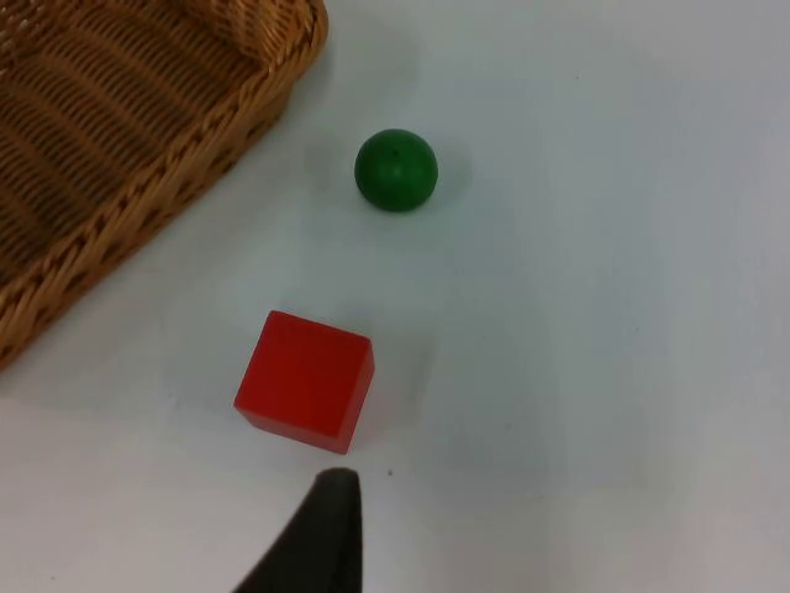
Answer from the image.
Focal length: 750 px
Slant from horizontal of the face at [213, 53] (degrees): 2 degrees
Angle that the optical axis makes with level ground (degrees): 68 degrees
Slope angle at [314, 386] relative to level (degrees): 1 degree
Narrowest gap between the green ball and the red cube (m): 0.084 m
